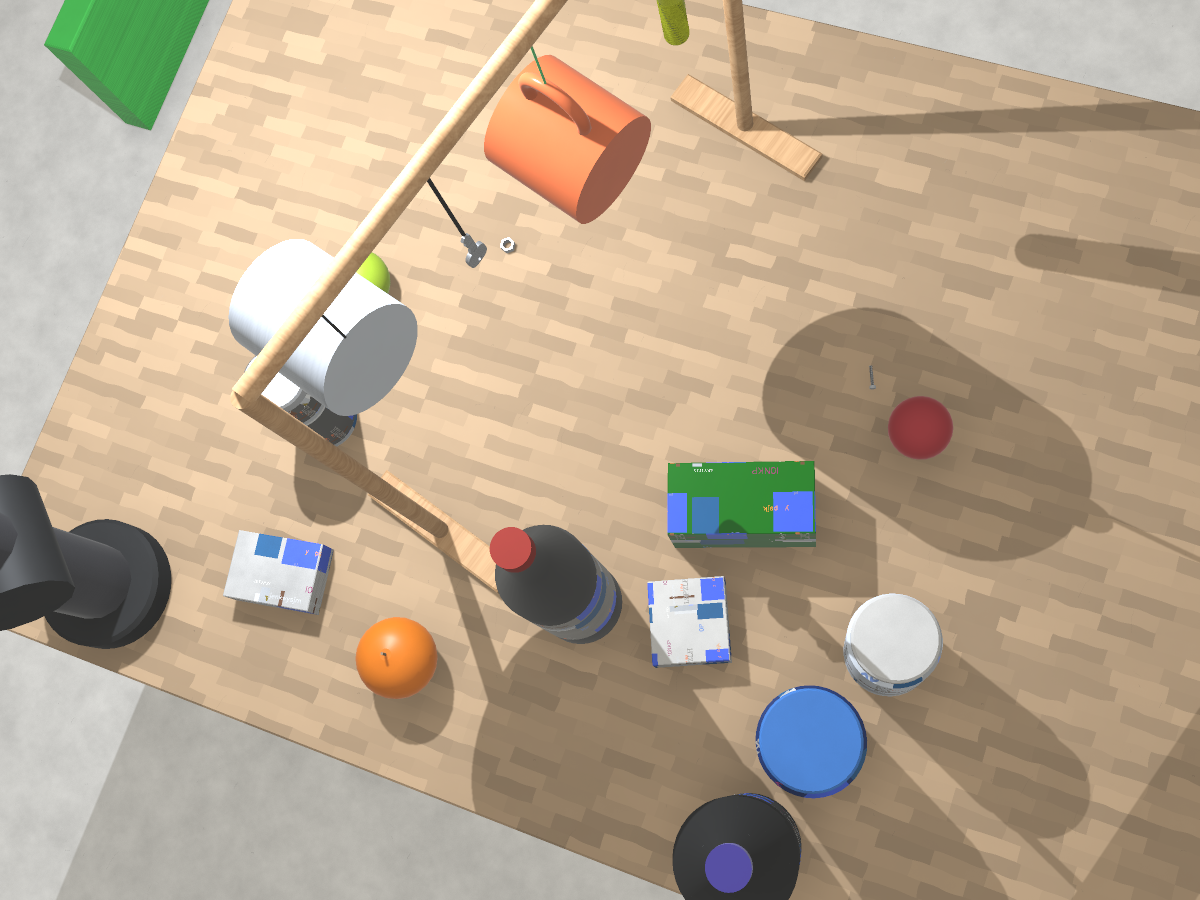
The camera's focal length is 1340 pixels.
How far is the mug at pixel (325, 352) from me, looking through this camera?
A) 88.6 cm B) 179.6 cm C) 126.2 cm
A

Determine whether the box at pixel (689, 622) is positioned farther from the camera than the bottle at pixel (555, 583).
A) Yes B) No
A

pixel (23, 649) or the jar at pixel (811, 741) nearer to camera
A) pixel (23, 649) B) the jar at pixel (811, 741)
B

Is it pixel (496, 301) or pixel (5, 315) that's farther from the camera?
A) pixel (496, 301) B) pixel (5, 315)
B

Tell me how far it is between the mug at pixel (325, 352) and pixel (496, 301).
A) 70.4 cm B) 44.2 cm
B

Range to pixel (830, 736)?
A) 103.8 cm B) 225.4 cm C) 153.0 cm
A

How much distance separates the camera from pixel (739, 136)?
A) 130.4 cm B) 65.6 cm
A

